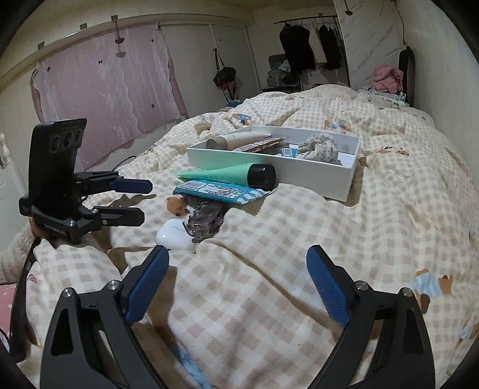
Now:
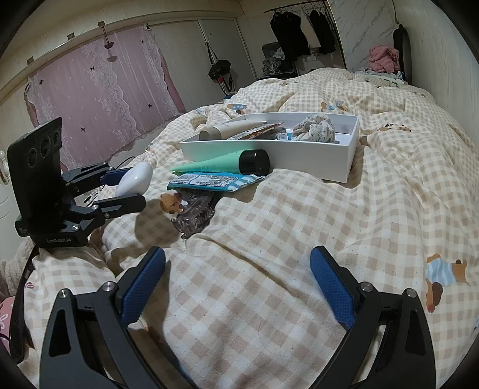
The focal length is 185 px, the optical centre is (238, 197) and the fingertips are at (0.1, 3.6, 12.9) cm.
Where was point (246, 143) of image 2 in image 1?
[254, 156]
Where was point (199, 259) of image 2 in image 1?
[213, 264]
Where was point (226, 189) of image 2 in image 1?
[235, 201]
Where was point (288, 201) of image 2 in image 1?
[294, 213]
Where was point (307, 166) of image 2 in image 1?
[311, 183]
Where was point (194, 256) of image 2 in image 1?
[207, 261]
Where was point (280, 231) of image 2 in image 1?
[287, 240]
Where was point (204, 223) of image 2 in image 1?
[215, 230]
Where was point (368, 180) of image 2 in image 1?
[366, 200]
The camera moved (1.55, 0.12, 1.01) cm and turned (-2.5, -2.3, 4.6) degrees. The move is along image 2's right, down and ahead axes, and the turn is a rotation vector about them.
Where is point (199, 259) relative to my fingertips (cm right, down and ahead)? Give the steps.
Match in image 1: (213, 264)
Lens distortion: small
Without the rotation = (213, 264) rotated by (2.5, 2.3, -4.6) degrees = (226, 256)
Parallax in x = 226 - 199 = 27 px
Pixels from centre = 226 - 238 = -12 px
Depth = (focal length × move right - pixels from centre × move ahead) / parallax = (185 × 1.55 - (-12) × 1.01) / 27 = (286.75 - (-12.12)) / 27 = 298.87 / 27 = 11.1 cm
Right of the camera ≈ -2.4 cm
Down from the camera ≈ 3.9 cm
Offset = (right, down, depth) - fingertips = (-2.4, 3.9, 11.1) - (0.1, 3.6, 12.9) = (-2.5, 0.3, -1.8) cm
Would closing now pinch that exact spot? maybe
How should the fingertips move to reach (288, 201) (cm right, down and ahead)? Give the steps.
Match in image 1: (294, 213)
Lens distortion: small
Without the rotation = (294, 213) rotated by (2.5, 2.3, -4.6) degrees = (303, 200)
Parallax in x = 303 - 288 = 15 px
Pixels from centre = 303 - 238 = 65 px
Depth = (focal length × move right - pixels from centre × move ahead) / parallax = (185 × 1.55 - 65 × 1.01) / 15 = (286.75 - 65.65) / 15 = 221.1 / 15 = 14.7 cm
Right of the camera = (x - centre x) × depth / focal length = (288 - 238) × 14.7 / 185 = 4.0 cm
Down from the camera = (y - centre y) × depth / focal length = (201 - 197) × 14.7 / 185 = 0.3 cm
Offset = (right, down, depth) - fingertips = (4.0, 0.3, 14.7) - (0.1, 3.6, 12.9) = (3.9, -3.3, 1.8) cm
Would closing now pinch that exact spot? no
